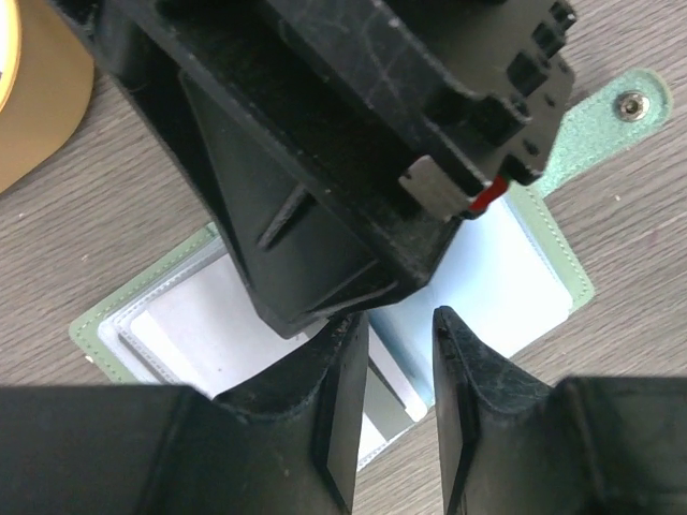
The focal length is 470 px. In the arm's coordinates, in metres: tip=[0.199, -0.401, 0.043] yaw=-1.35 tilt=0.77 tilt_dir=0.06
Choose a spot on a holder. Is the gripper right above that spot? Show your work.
Holder: at (181, 323)
Going straight down, the gripper lands at: (388, 300)
Offset right in the picture ≈ -0.068 m
Offset up in the picture ≈ -0.001 m
Picture right, in the arm's axes = (cos(yaw), sin(yaw)) = (cos(-1.35), sin(-1.35)) = (0.219, -0.976)
Picture up, in the arm's axes = (-sin(yaw), cos(yaw)) = (0.976, 0.219)
Move = offset right · picture right + offset up · picture up = -0.068 · (0.219, -0.976) + (-0.001) · (0.976, 0.219) = (-0.016, 0.066) m
Goal = tip + move = (0.199, -0.401) + (-0.016, 0.066) = (0.183, -0.335) m
Length of the move = √((-0.016)² + 0.066²) = 0.068 m
Lined up (within 0.02 m)? 0.068 ≥ 0.02, so no
